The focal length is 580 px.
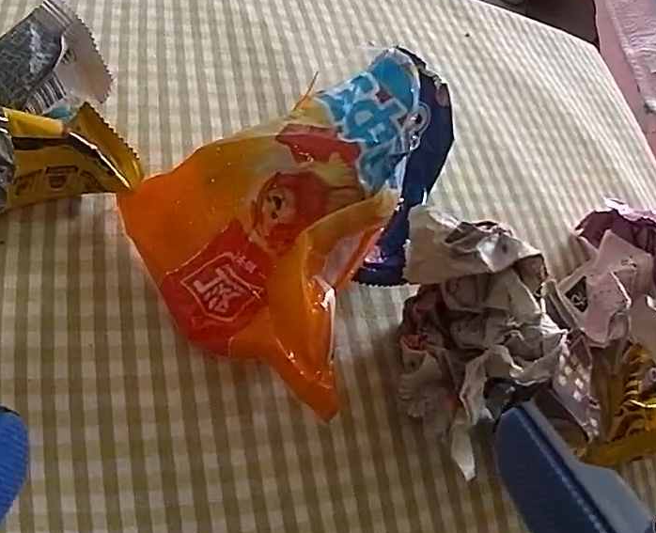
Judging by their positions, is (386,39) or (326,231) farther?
(386,39)

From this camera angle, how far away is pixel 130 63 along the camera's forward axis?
275mm

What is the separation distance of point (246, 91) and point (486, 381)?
18.8 centimetres

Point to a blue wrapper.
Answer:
(430, 147)

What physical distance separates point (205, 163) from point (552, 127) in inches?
10.91

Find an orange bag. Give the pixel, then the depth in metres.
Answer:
(260, 260), 0.202 metres

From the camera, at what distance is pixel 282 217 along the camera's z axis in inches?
7.90

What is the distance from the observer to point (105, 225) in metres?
0.226

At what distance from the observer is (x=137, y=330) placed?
210 millimetres

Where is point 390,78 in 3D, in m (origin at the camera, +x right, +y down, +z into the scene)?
(0.024, -0.068, 0.203)

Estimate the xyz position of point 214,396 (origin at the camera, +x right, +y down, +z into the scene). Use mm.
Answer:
(-41, 48, 208)

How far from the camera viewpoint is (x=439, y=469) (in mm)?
226

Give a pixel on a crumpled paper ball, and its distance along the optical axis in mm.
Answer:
(476, 326), 224 mm

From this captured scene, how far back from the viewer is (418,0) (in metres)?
0.406

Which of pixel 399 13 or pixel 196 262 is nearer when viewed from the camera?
pixel 196 262

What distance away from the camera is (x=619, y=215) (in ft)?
0.957

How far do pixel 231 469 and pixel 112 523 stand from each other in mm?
47

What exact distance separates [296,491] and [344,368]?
0.180 ft

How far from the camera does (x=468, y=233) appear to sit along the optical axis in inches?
8.02

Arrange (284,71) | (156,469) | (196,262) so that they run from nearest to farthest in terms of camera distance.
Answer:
(156,469)
(196,262)
(284,71)
